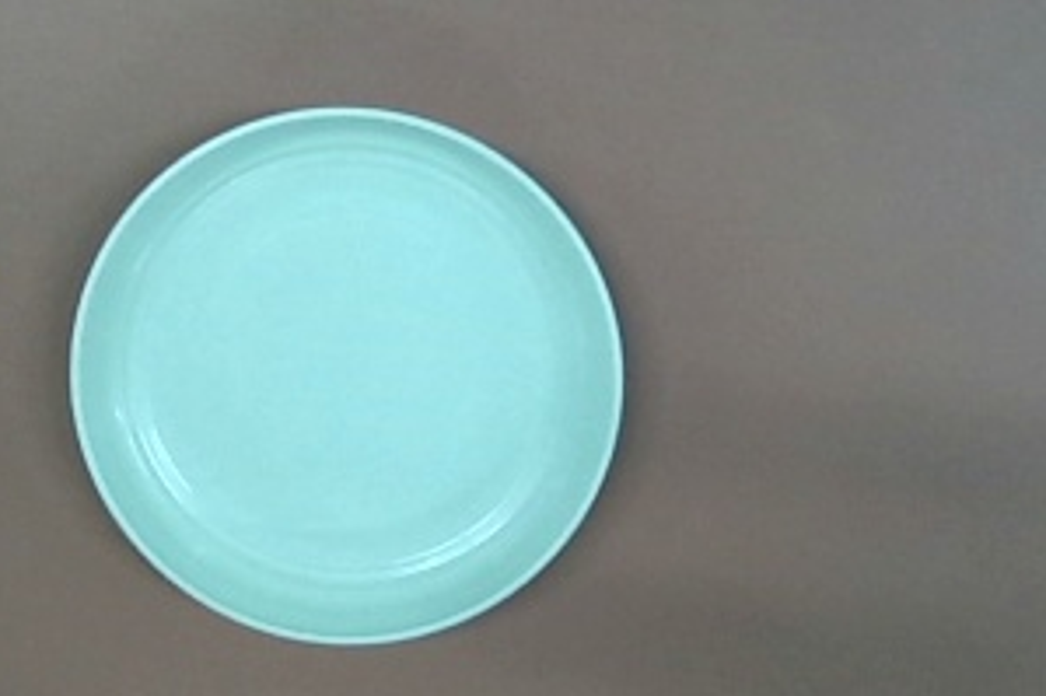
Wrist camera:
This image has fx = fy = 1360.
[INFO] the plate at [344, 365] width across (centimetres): 19.7
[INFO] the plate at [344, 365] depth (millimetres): 505
